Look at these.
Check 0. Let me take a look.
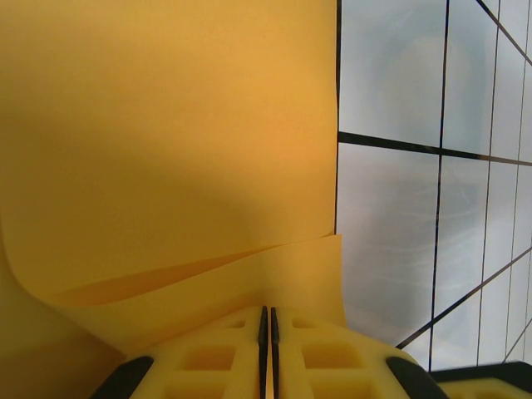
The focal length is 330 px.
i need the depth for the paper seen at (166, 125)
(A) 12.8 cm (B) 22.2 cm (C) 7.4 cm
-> (C)
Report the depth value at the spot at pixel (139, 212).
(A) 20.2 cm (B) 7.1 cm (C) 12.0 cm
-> (B)
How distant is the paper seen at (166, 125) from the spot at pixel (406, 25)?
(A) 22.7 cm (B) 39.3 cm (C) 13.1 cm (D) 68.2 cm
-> (C)
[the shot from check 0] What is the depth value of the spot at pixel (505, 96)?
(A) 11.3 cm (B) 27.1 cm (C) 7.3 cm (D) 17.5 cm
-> (B)
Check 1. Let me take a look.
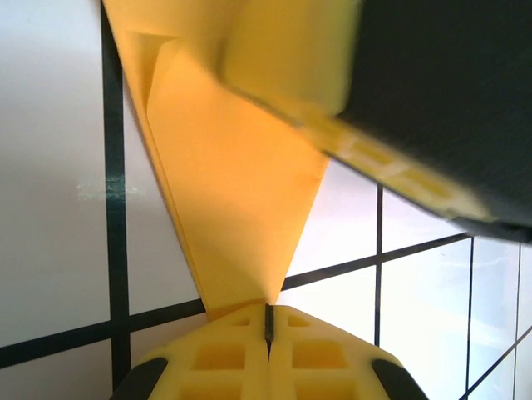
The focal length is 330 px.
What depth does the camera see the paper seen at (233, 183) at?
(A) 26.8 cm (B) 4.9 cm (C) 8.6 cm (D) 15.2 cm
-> (C)
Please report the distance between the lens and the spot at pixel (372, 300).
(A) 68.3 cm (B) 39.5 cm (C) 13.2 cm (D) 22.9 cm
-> (C)
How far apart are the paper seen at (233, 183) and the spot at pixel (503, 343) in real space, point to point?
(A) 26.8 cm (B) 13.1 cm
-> (A)
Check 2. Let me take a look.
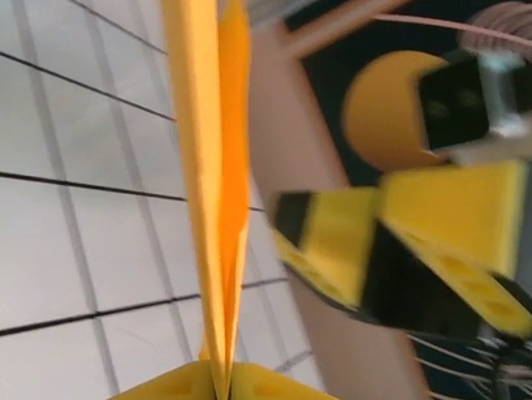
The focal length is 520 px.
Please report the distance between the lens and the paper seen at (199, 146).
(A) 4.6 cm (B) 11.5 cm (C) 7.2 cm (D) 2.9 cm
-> (C)
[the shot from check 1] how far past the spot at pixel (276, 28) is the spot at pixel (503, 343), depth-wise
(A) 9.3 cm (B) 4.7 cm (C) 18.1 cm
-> (C)
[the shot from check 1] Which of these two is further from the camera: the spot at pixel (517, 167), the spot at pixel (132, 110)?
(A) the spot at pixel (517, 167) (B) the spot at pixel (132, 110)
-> (B)
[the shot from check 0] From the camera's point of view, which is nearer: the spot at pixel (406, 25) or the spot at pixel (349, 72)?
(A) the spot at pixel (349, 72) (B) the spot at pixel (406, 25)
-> (A)
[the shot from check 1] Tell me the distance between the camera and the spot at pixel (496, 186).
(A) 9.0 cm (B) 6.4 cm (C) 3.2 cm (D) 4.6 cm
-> (D)
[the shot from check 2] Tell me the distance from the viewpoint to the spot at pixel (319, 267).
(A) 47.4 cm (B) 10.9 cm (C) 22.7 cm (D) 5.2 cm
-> (C)
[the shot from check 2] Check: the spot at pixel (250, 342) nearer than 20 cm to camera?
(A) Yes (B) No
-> (B)
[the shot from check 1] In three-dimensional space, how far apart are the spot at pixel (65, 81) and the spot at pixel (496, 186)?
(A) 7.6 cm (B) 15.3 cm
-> (A)
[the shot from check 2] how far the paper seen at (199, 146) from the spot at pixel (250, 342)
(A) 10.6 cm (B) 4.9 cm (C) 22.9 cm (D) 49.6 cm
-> (D)
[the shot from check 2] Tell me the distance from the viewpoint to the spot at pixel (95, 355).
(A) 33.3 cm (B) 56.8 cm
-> (A)
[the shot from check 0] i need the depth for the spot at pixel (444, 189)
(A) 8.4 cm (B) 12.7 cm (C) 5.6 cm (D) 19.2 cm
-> (D)
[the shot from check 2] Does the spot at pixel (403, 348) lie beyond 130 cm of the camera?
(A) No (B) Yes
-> (A)
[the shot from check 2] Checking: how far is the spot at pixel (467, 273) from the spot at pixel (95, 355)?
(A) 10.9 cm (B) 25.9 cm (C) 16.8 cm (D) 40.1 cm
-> (B)
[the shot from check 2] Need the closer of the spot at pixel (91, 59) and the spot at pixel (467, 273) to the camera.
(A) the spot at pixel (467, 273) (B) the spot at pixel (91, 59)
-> (A)
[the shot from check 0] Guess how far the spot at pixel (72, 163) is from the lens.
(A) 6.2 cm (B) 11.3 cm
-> (A)
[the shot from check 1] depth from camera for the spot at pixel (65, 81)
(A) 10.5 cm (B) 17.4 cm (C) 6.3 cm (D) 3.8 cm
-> (C)
